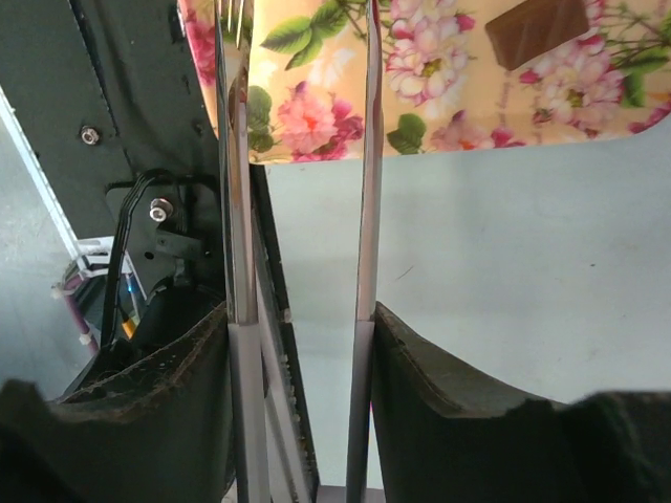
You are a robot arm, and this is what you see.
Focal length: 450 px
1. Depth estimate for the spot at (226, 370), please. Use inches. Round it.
5 in
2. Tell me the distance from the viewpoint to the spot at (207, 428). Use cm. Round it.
10 cm
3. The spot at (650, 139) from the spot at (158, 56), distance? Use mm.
247 mm
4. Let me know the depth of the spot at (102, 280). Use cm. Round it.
31 cm
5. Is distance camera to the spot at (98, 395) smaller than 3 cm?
Nope
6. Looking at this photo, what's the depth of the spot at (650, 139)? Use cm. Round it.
23 cm
